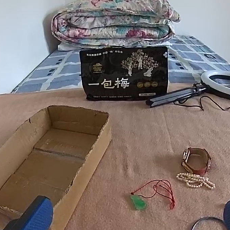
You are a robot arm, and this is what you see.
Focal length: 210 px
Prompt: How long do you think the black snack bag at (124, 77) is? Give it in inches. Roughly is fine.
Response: 9 in.

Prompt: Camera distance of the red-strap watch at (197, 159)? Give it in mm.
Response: Approximately 397 mm.

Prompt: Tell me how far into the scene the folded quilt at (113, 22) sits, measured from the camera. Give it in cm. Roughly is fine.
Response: Close to 104 cm.

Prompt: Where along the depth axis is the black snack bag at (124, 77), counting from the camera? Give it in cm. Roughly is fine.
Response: The camera is 54 cm from the black snack bag at (124, 77).

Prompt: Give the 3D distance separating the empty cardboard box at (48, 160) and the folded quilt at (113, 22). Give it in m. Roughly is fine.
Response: Approximately 0.97 m.

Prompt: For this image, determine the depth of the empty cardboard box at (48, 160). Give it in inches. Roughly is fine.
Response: 15 in.

